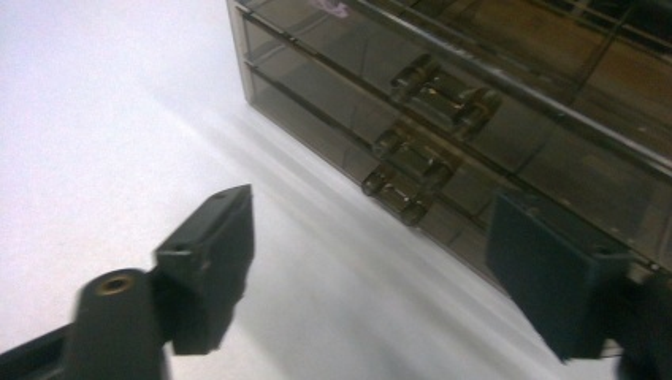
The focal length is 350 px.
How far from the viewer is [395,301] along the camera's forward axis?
0.551ft

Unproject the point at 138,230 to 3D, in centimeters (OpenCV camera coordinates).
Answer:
(-10.2, 2.1, 17.7)

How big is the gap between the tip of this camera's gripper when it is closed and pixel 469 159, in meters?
0.053

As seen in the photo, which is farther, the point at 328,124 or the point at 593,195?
the point at 328,124

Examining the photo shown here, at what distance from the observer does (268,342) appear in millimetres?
155

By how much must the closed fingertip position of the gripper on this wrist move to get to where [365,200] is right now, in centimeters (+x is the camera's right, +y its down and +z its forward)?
(0.8, -0.1, 8.4)

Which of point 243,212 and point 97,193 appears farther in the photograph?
point 97,193

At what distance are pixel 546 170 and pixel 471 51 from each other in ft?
0.156

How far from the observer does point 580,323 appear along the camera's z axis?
66mm

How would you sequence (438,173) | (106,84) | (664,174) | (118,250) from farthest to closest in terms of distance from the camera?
1. (106,84)
2. (118,250)
3. (438,173)
4. (664,174)

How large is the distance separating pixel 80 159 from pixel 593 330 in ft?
0.783

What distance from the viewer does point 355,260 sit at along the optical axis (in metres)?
0.177

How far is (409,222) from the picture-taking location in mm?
177

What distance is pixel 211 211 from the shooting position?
0.261 feet

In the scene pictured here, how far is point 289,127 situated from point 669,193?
0.171 metres

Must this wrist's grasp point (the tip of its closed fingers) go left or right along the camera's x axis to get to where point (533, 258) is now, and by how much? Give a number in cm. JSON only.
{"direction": "right", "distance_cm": 3.6}

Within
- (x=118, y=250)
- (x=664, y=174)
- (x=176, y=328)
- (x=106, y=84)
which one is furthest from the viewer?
(x=106, y=84)

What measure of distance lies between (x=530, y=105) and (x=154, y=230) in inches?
6.93

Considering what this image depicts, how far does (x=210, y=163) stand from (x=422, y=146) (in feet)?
0.400

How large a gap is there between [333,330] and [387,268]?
0.133 feet

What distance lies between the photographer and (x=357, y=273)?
17.4 cm

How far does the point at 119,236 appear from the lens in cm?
17.4

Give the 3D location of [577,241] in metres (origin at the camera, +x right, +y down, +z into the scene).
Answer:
(0.048, 0.010, 0.068)

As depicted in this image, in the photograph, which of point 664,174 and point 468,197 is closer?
point 664,174

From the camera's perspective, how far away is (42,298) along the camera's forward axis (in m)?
0.157

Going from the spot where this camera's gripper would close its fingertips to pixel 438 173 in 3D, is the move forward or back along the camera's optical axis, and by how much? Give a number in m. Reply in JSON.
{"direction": "forward", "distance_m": 0.036}

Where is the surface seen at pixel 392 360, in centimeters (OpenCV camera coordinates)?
(2.6, 7.7, 15.5)
